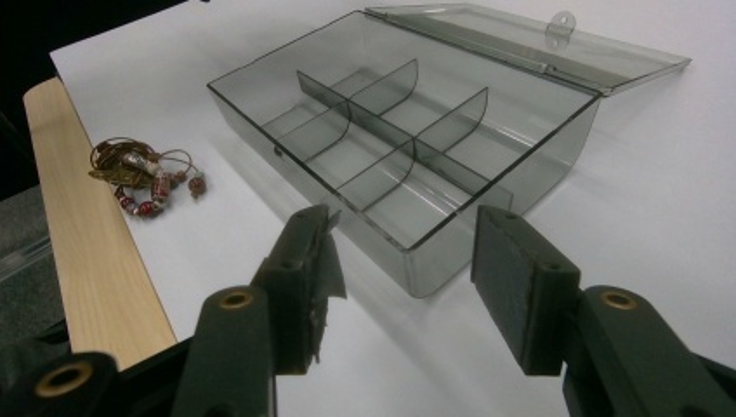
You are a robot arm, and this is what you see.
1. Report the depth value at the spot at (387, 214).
19.9 cm, roughly.
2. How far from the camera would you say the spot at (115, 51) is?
That's 41.4 cm.
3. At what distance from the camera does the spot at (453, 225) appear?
Estimated at 13.8 cm.
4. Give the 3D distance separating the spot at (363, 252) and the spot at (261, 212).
About 6.9 cm, straight-line.
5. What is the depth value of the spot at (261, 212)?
It's 21.7 cm away.
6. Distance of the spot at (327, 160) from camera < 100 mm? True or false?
false
